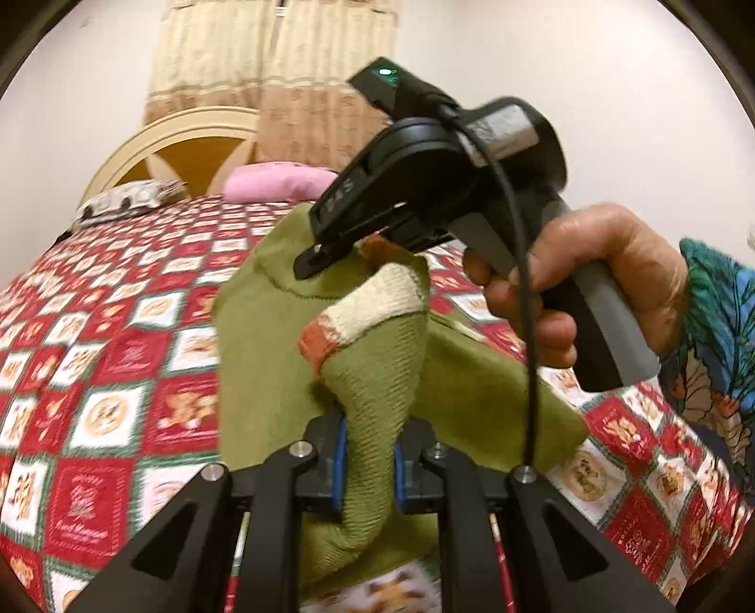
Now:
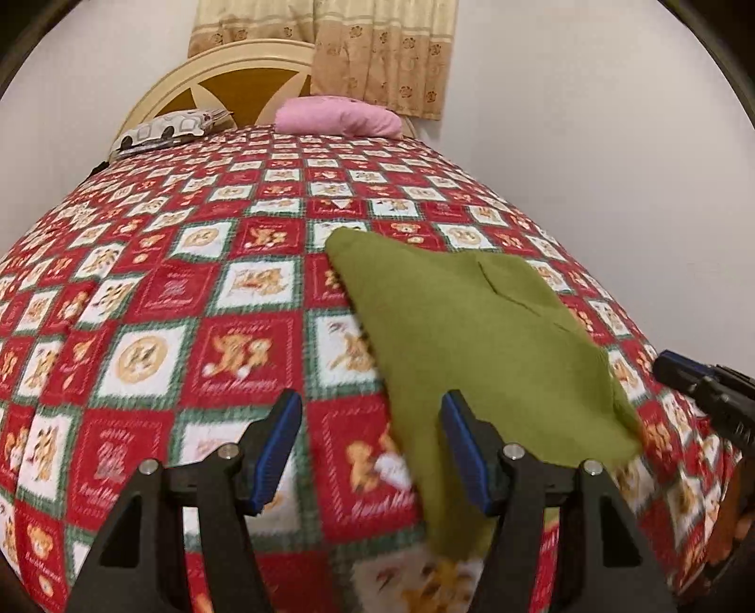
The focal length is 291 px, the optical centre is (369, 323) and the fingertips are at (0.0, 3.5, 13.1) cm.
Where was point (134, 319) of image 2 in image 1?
[99, 381]
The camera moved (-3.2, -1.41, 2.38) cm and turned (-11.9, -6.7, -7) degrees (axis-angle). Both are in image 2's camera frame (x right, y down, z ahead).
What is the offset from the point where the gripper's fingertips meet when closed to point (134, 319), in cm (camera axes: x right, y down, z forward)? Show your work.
In image 1: (99, 381)
Lens distortion: too large to triangulate
Depth by eye: about 21.5 cm
Right of the camera: about -22.8 cm
Down from the camera: about -0.4 cm
From the fingertips = (right, down, depth) - fingertips = (-22.8, -0.4, 21.5) - (0.0, 3.5, 13.1) = (-22.8, -3.9, 8.4) cm
Would closing now pinch that exact spot? no
